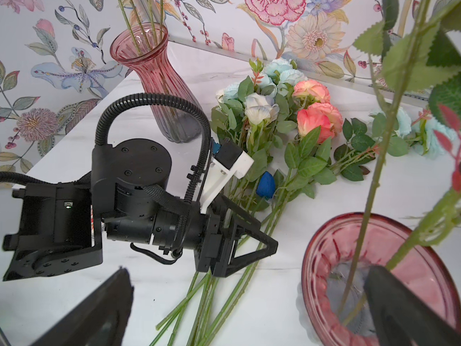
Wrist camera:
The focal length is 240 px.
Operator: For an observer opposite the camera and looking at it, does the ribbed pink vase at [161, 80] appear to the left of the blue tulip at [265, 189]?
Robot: no
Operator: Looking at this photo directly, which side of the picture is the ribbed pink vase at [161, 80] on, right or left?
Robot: left
